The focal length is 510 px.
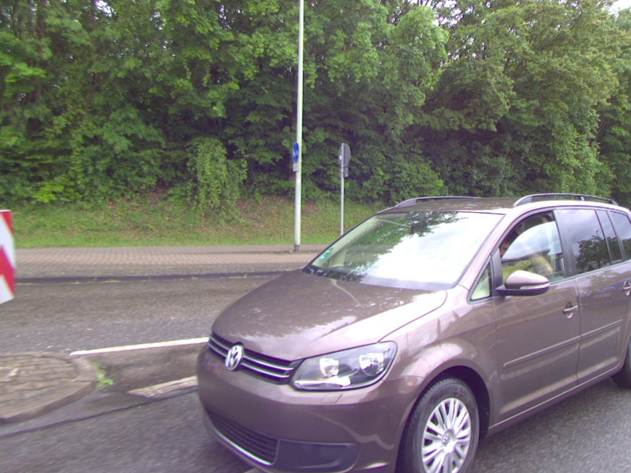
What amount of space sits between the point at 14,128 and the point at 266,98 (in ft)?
26.4

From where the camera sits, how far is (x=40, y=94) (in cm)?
1694

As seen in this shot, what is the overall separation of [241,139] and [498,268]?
53.6 feet

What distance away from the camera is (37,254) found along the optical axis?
43.1 ft

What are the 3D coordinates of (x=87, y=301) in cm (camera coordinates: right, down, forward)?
(-350, 95, 817)

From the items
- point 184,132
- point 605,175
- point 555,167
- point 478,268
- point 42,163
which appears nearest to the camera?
point 478,268

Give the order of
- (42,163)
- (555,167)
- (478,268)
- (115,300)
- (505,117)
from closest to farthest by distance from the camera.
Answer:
1. (478,268)
2. (115,300)
3. (42,163)
4. (505,117)
5. (555,167)

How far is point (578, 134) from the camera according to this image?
1060 inches

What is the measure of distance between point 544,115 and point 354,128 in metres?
8.85

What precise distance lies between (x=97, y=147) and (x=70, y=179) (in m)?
1.99

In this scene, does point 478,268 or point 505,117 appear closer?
point 478,268

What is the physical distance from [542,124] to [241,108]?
15636mm

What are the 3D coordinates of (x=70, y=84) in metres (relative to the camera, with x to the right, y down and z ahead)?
(-7.95, -4.76, 16.90)

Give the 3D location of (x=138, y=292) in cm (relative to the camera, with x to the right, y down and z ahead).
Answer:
(-302, 91, 904)

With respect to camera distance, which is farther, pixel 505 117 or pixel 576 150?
pixel 576 150

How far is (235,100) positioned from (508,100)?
11071mm

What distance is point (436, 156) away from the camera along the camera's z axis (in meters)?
25.2

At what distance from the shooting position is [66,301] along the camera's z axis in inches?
321

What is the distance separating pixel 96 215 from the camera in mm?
17780

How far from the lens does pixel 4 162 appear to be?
16.9 meters

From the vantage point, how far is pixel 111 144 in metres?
18.0

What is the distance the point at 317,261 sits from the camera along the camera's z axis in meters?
4.14

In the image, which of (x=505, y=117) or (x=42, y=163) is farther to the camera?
(x=505, y=117)
